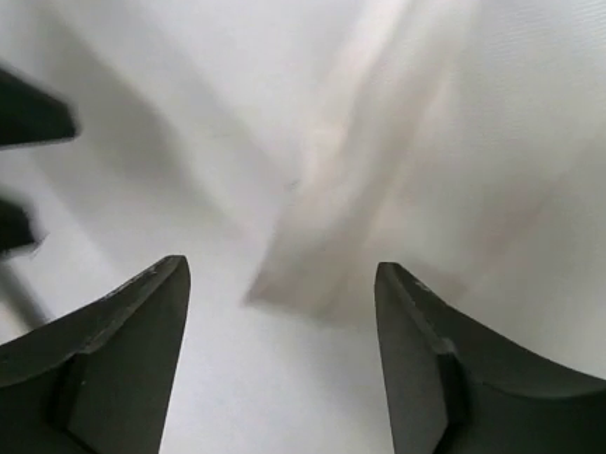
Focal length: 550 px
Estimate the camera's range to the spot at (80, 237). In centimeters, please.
31.9
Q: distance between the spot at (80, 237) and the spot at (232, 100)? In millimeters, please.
141
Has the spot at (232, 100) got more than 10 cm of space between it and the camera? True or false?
True.
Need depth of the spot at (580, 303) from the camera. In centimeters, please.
18.6
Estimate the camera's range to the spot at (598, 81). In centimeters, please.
16.2
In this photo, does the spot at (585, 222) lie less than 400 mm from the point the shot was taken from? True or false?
True.
